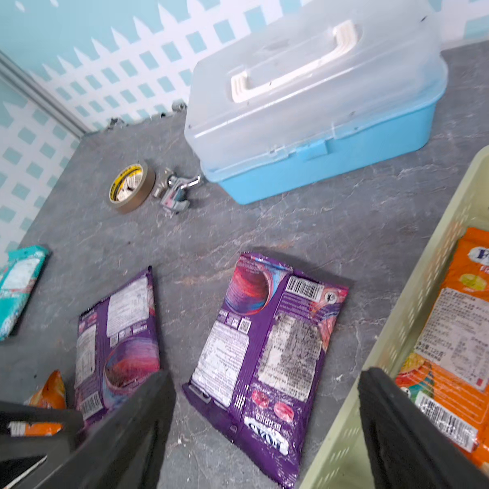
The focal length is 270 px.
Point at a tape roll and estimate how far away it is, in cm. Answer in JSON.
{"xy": [134, 182], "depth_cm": 51.3}
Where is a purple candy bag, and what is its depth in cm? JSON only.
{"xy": [251, 386], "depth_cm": 25.7}
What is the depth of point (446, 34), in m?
0.39
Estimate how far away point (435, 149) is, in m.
0.31
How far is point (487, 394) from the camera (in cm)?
17.8
